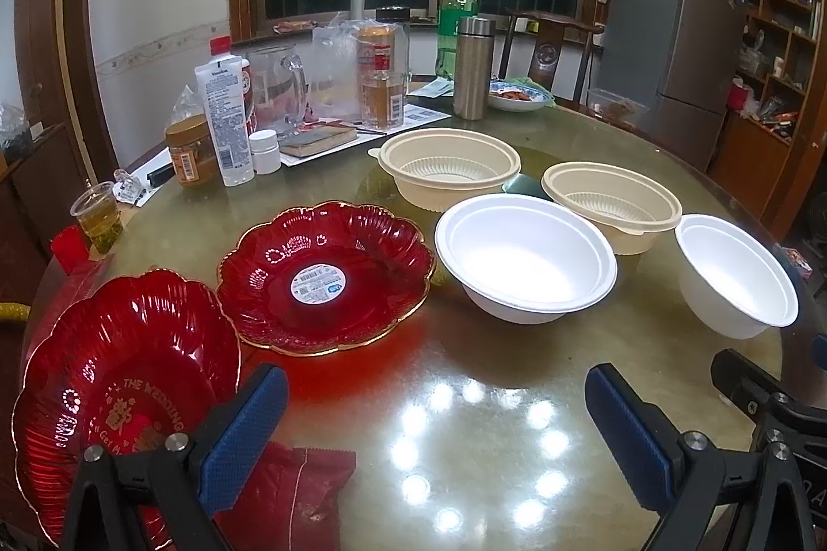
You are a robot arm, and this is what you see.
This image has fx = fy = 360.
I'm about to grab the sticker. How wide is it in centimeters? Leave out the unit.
4.4
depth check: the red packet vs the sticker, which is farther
sticker
